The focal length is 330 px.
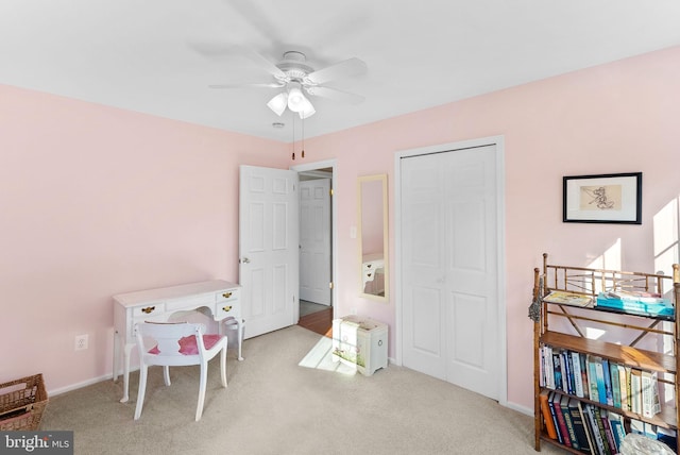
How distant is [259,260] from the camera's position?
397cm

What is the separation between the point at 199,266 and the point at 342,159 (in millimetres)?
1976

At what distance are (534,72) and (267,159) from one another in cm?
299

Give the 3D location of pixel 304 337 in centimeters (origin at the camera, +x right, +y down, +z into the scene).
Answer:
(-43, 132, 391)

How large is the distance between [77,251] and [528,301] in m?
3.66

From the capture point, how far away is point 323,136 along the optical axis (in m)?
3.96

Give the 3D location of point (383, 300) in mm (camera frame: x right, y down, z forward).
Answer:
(442, 747, 3348)

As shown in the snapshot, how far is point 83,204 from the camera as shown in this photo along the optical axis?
2795 millimetres

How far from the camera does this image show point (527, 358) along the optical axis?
2.43m

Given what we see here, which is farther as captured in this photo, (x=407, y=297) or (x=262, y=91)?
(x=407, y=297)

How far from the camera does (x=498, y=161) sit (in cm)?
255

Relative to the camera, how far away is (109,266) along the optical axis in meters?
2.93

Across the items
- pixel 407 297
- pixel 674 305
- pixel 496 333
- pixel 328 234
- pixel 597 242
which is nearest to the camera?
pixel 674 305

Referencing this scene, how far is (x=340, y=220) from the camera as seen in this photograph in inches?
149

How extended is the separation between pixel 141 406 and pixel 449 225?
9.09 feet

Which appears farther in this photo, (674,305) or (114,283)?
(114,283)

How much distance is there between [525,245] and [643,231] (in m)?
0.66

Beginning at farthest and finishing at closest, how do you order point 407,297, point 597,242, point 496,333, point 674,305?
1. point 407,297
2. point 496,333
3. point 597,242
4. point 674,305

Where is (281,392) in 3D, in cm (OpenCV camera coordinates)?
(-49, 136, 269)

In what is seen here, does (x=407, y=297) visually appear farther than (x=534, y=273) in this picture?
Yes

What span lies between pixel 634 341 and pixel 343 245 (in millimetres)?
2523

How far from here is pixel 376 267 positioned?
343cm

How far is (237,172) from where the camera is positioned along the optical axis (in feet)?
12.7
